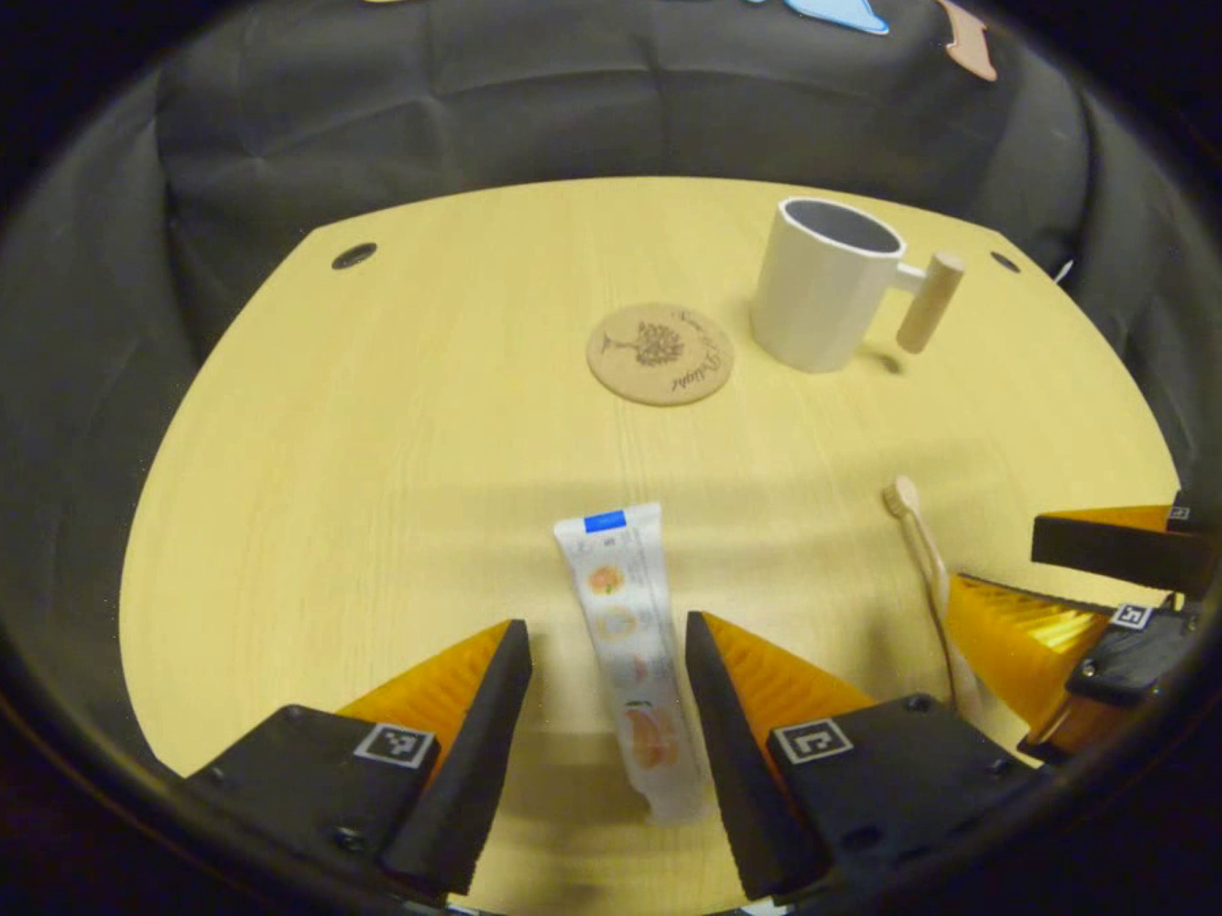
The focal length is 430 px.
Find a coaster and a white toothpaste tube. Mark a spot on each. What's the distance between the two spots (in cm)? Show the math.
Coaster: at (656, 344), depth: about 27.9 cm
White toothpaste tube: at (614, 551), depth: about 18.4 cm
Offset in the image plane: about 13.1 cm
Depth offset = 27.9 - 18.4 = 9.5 cm
Distance = sqrt(offset in the image plane^2 + depth offset^2) = sqrt(13.1^2 + 9.5^2) = 16.2 cm
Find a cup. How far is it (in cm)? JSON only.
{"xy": [831, 259], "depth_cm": 19.3}
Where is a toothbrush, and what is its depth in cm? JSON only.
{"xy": [903, 493], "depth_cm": 18.8}
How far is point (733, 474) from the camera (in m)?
0.220
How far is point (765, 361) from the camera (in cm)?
27.1
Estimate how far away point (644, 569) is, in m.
0.178
